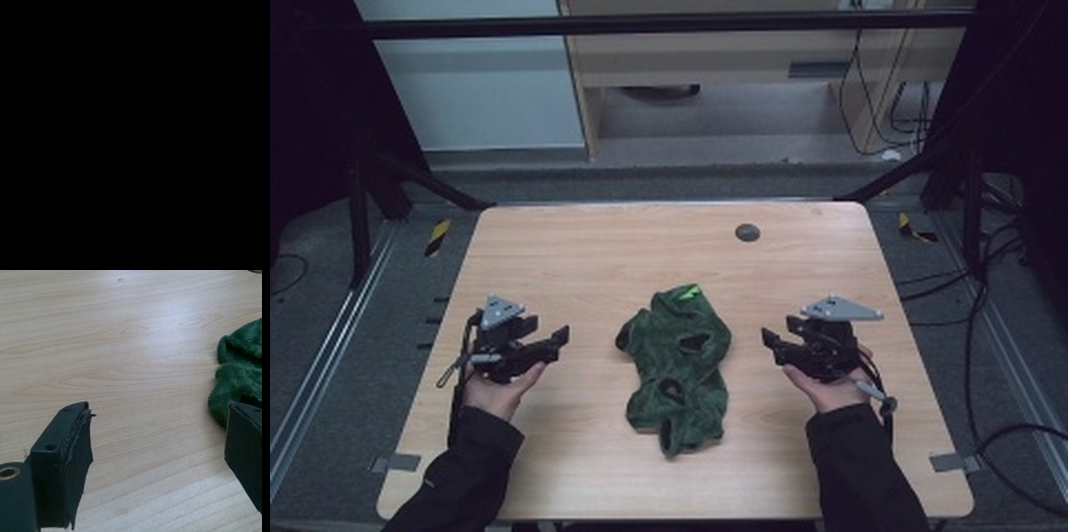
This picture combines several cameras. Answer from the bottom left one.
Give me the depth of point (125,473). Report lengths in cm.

20

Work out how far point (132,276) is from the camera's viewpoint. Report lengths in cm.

37

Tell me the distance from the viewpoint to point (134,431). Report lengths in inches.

9

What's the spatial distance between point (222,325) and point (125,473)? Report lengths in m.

0.22

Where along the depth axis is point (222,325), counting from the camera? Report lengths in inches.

13

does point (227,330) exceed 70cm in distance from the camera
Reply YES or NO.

NO

